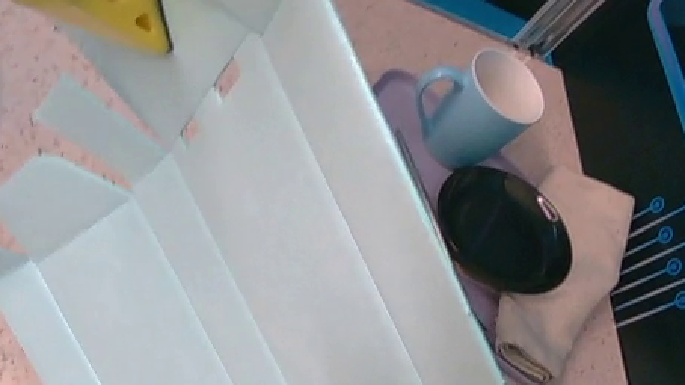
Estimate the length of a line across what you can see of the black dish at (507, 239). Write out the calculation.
Actual size ≈ 14.7 cm
Edges: (448, 178), (555, 285)
Size in pixels = √((555 − 448)² + (285 − 178)²) = 151 px
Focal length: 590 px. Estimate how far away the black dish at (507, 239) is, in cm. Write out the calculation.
Depth = focal length × actual size / size in pixels = 590 × 14.7 / 151 = 57.4 cm
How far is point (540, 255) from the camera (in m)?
0.585
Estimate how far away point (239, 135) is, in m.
0.179
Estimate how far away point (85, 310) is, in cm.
29.4
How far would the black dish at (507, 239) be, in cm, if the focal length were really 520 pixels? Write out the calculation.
Depth = focal length × actual size / size in pixels = 520 × 14.7 / 151 = 50.6 cm
